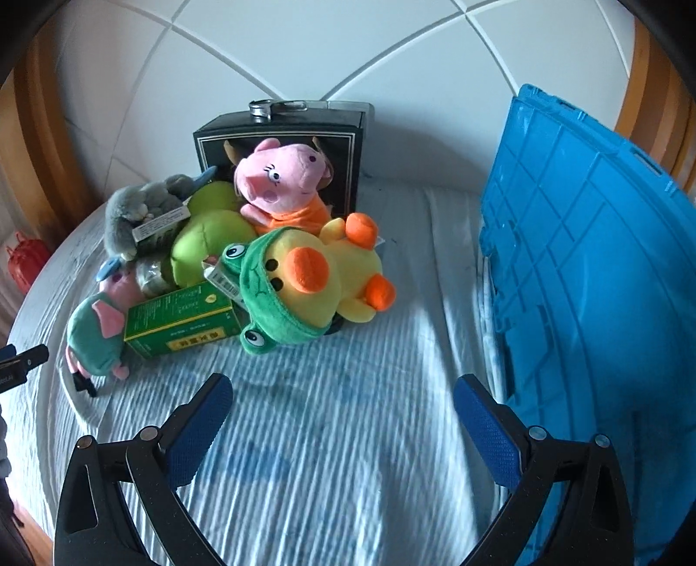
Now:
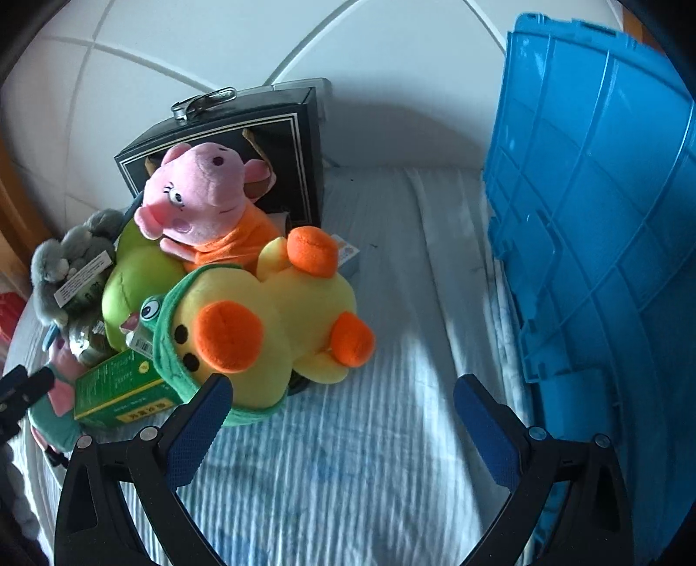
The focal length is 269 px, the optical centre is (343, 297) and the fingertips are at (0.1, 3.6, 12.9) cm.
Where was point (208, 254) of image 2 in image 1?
[281, 222]
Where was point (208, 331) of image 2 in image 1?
[299, 261]
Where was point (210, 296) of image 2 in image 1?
[296, 243]
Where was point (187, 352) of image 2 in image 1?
[275, 277]
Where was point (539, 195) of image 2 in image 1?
[511, 211]
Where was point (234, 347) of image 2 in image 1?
[314, 275]
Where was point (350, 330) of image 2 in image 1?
[380, 285]
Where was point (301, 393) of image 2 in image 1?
[334, 333]
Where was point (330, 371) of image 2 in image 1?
[363, 311]
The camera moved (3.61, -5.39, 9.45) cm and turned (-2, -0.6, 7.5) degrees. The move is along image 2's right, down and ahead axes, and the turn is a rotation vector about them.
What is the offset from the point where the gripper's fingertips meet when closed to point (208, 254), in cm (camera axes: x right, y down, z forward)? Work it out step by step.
Match in image 1: (281, 222)
Lens distortion: too large to triangulate
Estimated depth ~ 21.3 cm
Right of the camera ~ -11.9 cm
Down from the camera ~ -3.7 cm
From the fingertips = (right, down, depth) - fingertips = (-11.9, -3.7, 21.3) - (0.1, 3.6, 12.9) = (-12.0, -7.3, 8.4) cm
Between the fingers? no
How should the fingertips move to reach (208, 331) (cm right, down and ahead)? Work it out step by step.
Match in image 1: (299, 261)
Lens distortion: too large to triangulate
Estimated depth ~ 13.9 cm
Right of the camera ~ -7.7 cm
Down from the camera ~ 1.9 cm
From the fingertips = (right, down, depth) - fingertips = (-7.7, 1.9, 13.9) - (0.1, 3.6, 12.9) = (-7.8, -1.7, 1.0) cm
Between the fingers? no
